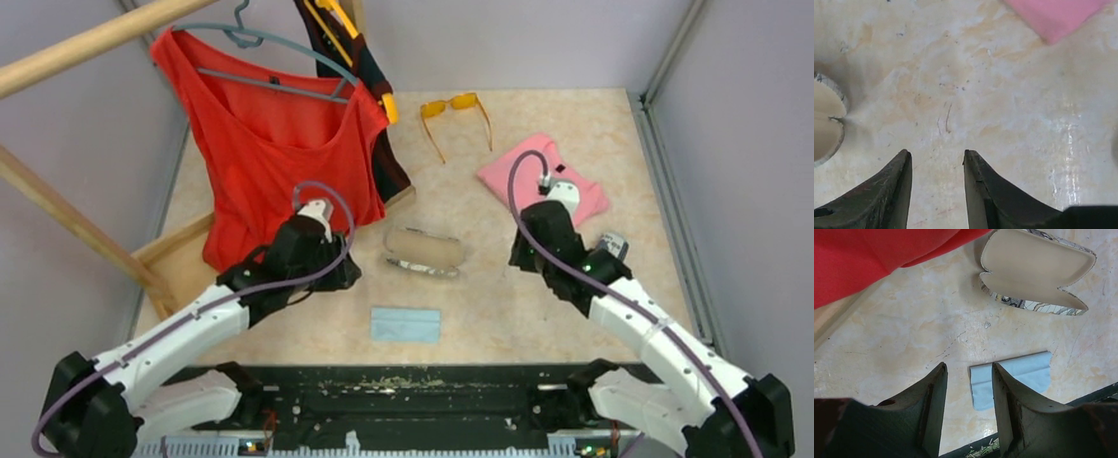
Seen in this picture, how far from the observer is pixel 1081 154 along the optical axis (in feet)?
0.85

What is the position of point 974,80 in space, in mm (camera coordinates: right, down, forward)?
(7, -31, 265)

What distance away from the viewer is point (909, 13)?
0.27m

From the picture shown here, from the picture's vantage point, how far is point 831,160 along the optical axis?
283mm

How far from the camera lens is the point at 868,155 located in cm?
27.8

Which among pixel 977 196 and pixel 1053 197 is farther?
pixel 1053 197

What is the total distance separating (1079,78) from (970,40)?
10.0 cm

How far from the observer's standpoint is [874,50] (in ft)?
0.90

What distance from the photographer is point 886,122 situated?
275mm

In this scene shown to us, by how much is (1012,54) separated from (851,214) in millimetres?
217

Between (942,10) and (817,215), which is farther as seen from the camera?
(942,10)

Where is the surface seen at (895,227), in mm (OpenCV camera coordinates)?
(-23, 38, 96)

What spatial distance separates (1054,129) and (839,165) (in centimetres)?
20.6

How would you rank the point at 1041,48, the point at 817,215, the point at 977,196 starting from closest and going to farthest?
the point at 817,215, the point at 977,196, the point at 1041,48

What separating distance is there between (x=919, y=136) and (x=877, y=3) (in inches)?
5.17

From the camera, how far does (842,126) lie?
0.886 ft

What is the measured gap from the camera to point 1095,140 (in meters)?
0.26

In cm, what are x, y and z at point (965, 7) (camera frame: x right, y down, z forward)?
(-0.1, -9.5, 26.3)

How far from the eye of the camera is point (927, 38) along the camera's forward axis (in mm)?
268

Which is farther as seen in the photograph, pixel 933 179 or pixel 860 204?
pixel 933 179

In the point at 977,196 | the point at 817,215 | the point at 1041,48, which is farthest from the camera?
the point at 1041,48

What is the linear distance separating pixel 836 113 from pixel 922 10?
0.13 meters

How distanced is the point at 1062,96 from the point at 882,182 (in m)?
0.20
